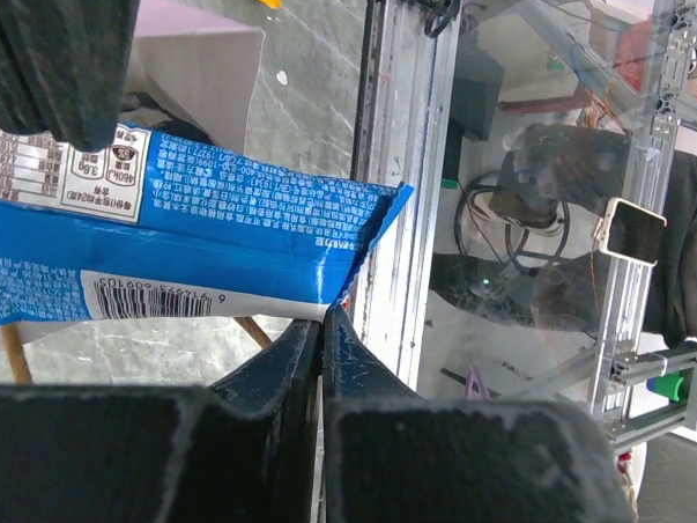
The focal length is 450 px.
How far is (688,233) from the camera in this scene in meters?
0.94

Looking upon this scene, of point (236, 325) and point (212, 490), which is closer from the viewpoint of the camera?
point (212, 490)

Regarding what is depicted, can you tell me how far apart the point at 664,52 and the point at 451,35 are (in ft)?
1.49

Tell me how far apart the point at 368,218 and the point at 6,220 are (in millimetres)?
88

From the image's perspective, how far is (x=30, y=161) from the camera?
0.10 meters

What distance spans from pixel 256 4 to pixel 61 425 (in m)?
0.37

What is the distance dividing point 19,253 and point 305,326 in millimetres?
71

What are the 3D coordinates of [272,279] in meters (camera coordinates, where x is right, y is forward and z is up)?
(-0.020, 0.118, -0.005)

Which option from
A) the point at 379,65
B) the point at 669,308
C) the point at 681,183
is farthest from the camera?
the point at 669,308

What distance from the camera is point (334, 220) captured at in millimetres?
121

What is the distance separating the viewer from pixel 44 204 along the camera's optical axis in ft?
0.34

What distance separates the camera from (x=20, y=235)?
0.342 ft

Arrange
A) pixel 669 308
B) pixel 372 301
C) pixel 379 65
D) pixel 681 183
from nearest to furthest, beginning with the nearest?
pixel 379 65, pixel 372 301, pixel 681 183, pixel 669 308

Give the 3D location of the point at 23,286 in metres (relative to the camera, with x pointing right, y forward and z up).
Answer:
(-0.080, 0.110, -0.006)

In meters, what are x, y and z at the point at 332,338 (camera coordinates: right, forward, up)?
(-0.004, 0.107, -0.018)

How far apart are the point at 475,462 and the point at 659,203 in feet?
2.85

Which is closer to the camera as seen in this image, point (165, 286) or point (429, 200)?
point (165, 286)

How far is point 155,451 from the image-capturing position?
0.102 feet

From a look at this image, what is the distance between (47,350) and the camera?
0.997ft

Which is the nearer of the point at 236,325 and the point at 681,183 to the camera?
the point at 236,325

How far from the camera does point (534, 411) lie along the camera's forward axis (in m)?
0.03

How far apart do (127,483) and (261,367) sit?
0.06 meters

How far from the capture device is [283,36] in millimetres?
355
